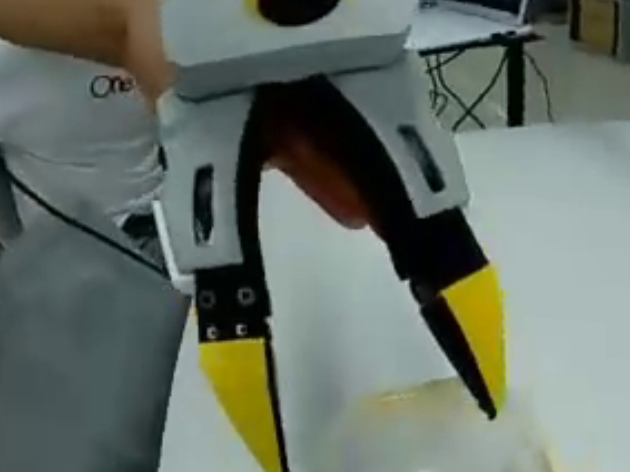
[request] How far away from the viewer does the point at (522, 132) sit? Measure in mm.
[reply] Around 642 mm.
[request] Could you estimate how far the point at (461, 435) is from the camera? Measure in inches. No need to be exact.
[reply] Around 10 in.
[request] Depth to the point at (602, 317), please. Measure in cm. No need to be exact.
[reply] Around 31 cm.
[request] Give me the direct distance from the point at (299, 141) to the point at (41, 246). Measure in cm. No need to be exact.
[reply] Around 30 cm.
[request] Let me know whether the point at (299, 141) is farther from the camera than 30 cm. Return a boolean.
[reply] False
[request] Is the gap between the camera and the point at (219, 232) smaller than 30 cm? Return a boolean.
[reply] True
